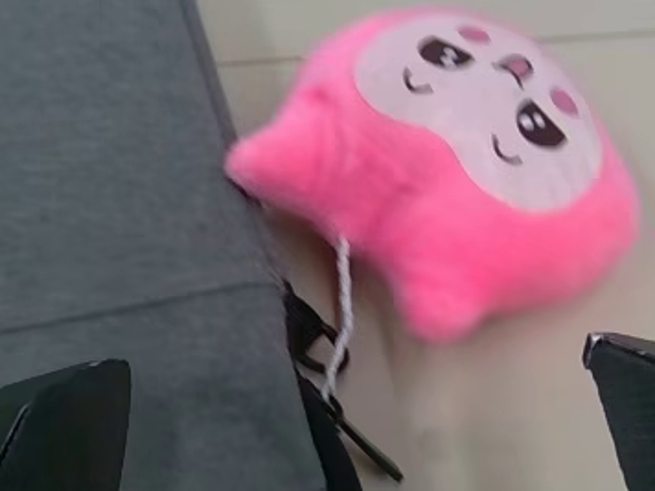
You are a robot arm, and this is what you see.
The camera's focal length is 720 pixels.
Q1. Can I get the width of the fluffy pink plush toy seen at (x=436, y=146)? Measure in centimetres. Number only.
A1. 9.4

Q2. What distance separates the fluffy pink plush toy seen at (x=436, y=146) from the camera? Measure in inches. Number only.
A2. 6.7

